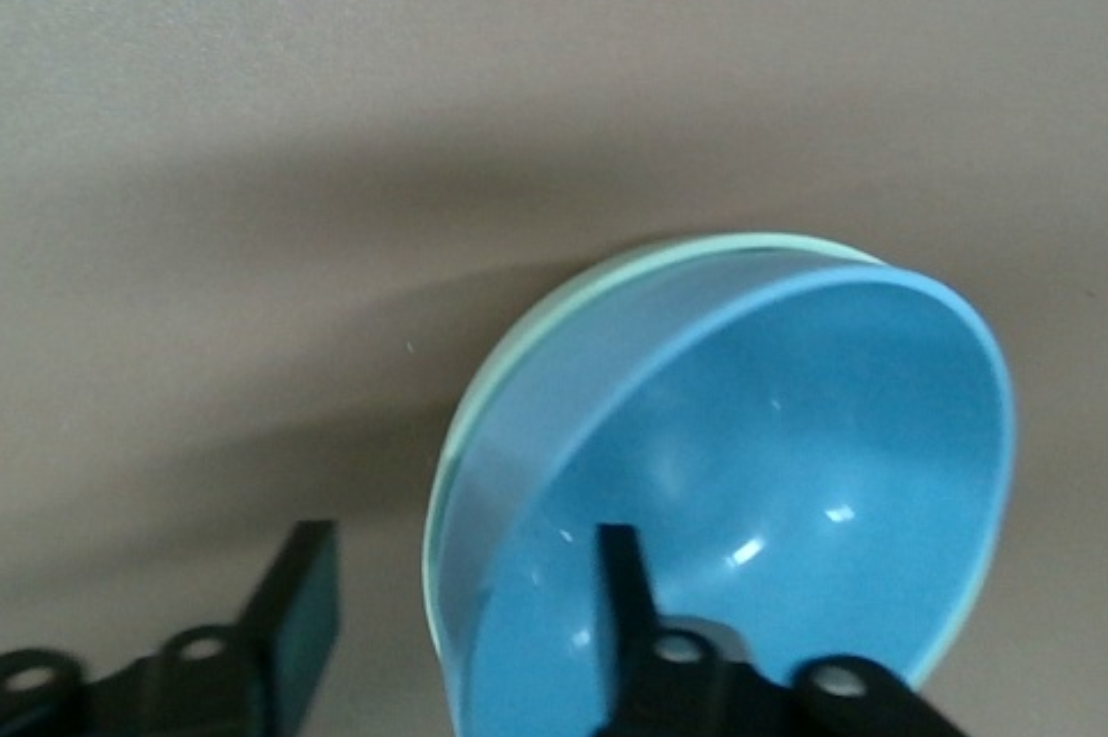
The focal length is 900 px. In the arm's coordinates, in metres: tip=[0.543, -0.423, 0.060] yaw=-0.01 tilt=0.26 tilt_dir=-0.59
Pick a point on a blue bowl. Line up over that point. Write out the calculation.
Blue bowl: pixel (782, 404)
Spot straight below the gripper: (464, 573)
Error right in the picture ~ 0.092 m
Error up in the picture ~ 0.001 m
Picture right, in the arm's axes = (cos(yaw), sin(yaw)) = (cos(-0.01), sin(-0.01)) = (1.000, -0.010)
Picture up, in the arm's axes = (-sin(yaw), cos(yaw)) = (0.010, 1.000)
Move = error right * picture right + error up * picture up = 0.092 * (1.000, -0.010) + 0.001 * (0.010, 1.000) = (0.092, 0.000) m
Target = tip + move = (0.543, -0.423) + (0.092, 0.000) = (0.635, -0.423) m
Length of the move = sqrt(0.092**2 + 0.000**2) = 0.092 m
Lined up already (within 0.02 m)? 0.092 >= 0.02, so no
